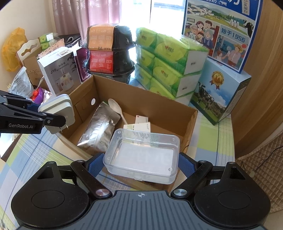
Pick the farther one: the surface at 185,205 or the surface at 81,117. The surface at 81,117.
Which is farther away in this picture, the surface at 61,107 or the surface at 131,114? The surface at 131,114.
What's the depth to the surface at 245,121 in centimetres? Around 56.1 cm.
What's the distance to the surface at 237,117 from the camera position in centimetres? Around 56.7 cm.
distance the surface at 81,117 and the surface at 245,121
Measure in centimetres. Around 78.4 cm.
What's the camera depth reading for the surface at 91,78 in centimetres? Around 38.0 cm.
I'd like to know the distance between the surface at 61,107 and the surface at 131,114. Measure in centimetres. Around 27.8 cm.
